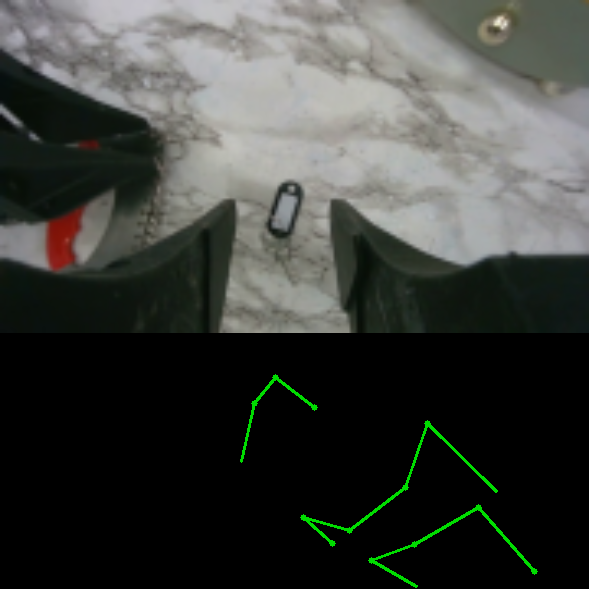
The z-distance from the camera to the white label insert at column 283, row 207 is twenty-five centimetres.
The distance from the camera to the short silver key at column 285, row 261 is twenty-five centimetres.
